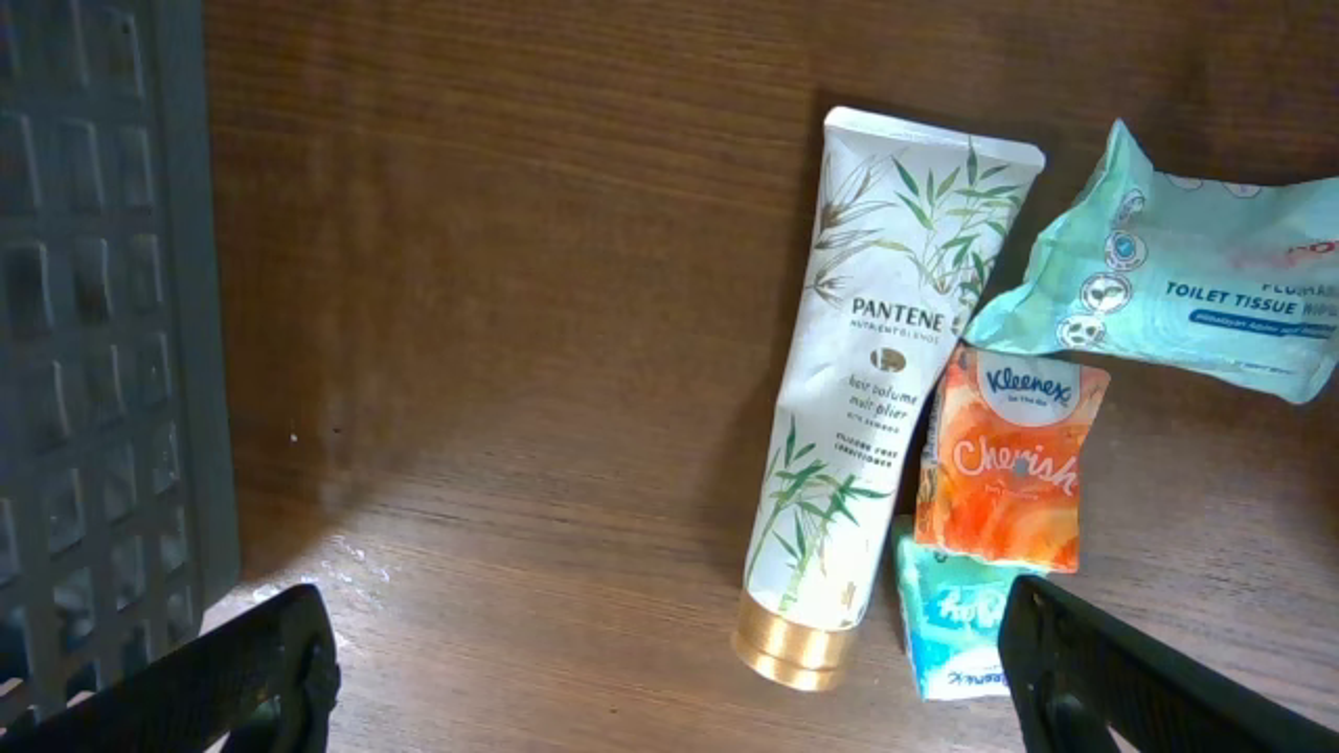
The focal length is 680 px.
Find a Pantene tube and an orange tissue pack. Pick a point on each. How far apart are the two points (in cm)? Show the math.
Pantene tube: pixel (923, 189), depth ≈ 23.4 cm
Orange tissue pack: pixel (1015, 400), depth ≈ 23.9 cm
Offset across the image ≈ 8.1 cm
Depth offset = 23.9 − 23.4 = 0.5 cm
Distance = √(offset across the image² + depth offset²) = √(8.1² + 0.5²) = 8.1 cm
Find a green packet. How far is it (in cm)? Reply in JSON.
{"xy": [1183, 268], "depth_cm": 21.0}
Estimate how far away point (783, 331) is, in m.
0.274
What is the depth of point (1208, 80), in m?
0.234
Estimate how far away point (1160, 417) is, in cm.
26.3
